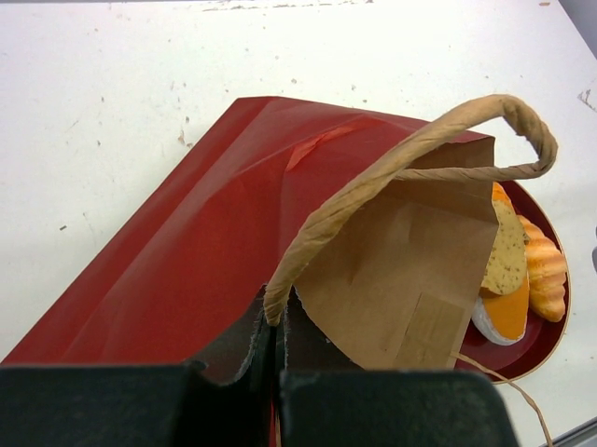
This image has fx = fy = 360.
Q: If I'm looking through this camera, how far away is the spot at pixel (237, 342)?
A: 0.086 metres
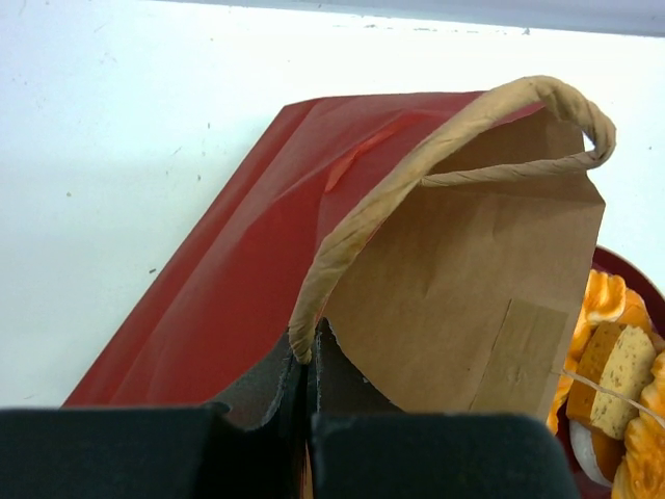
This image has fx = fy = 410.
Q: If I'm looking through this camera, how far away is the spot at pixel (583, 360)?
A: 0.396 metres
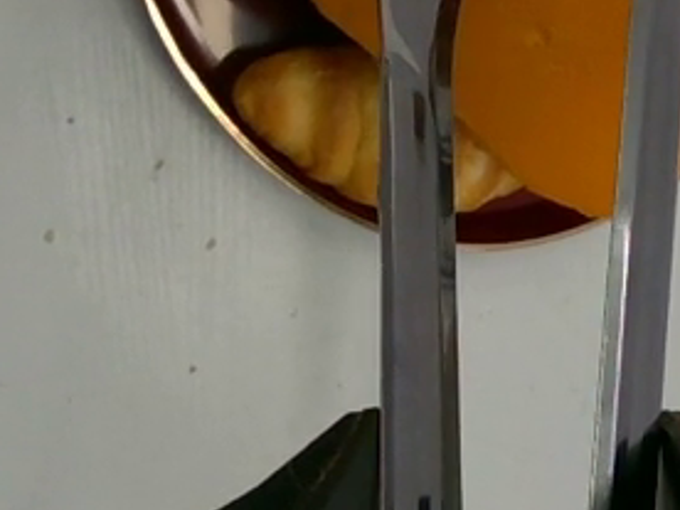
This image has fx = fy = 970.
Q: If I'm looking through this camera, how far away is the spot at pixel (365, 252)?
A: 0.407 metres
